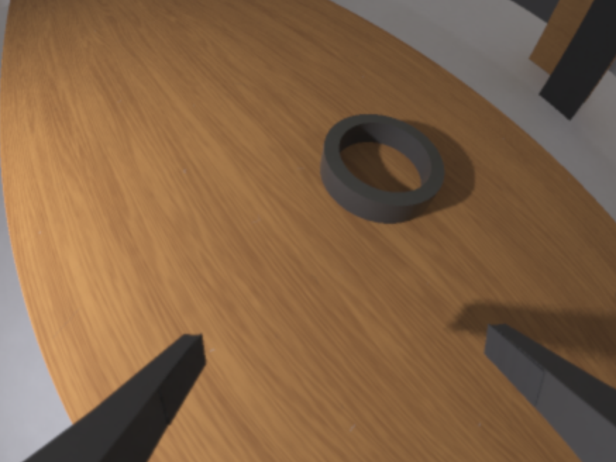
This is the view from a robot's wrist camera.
(1) Report the depth value at pixel column 355, row 109. [inches] Digits only.
Solution: 12.9
(2) the depth at pixel column 167, row 195 (inches)? Digits only.
Solution: 9.9
(3) What's the range from the camera to pixel column 276, row 424 (inches)? Digits only.
Solution: 7.0
